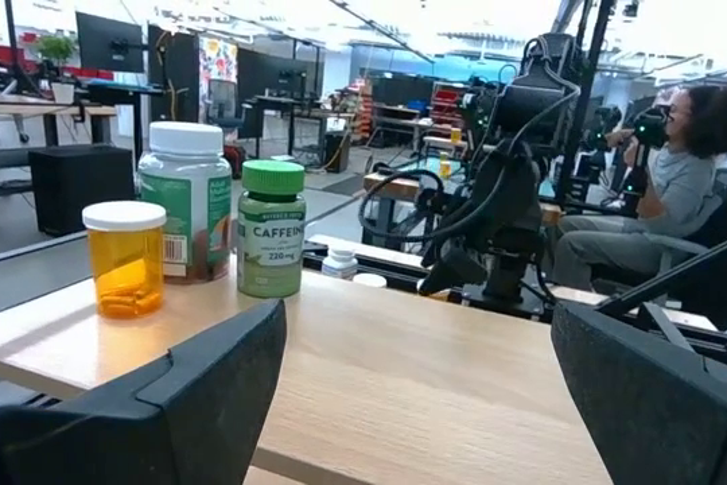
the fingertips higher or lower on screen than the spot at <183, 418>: higher
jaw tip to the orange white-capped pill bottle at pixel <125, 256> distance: 23.4 cm
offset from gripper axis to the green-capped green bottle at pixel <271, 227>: 9.5 cm to the left; 3.8 cm down
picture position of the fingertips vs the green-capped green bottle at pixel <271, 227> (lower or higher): lower
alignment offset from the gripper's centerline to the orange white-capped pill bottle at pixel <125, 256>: 17.3 cm to the left; 4.2 cm down
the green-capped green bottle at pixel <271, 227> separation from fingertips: 22.5 cm
